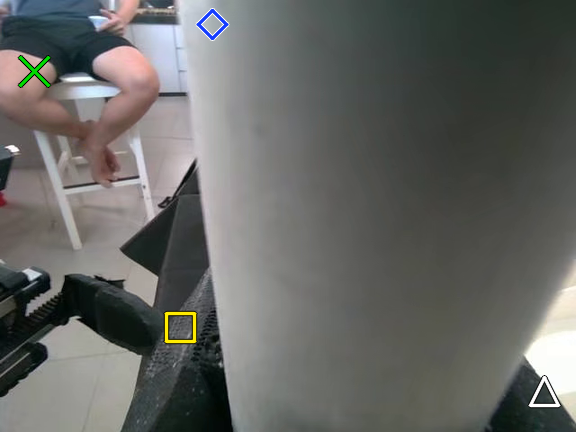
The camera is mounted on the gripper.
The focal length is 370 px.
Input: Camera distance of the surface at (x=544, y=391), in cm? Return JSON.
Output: {"value_cm": 6.5}
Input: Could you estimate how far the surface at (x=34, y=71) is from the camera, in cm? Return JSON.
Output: {"value_cm": 94.5}
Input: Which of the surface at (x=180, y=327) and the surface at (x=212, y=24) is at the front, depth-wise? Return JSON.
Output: {"value": "surface at (x=212, y=24)"}
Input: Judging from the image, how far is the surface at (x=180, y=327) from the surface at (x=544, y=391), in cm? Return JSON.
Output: {"value_cm": 6.7}
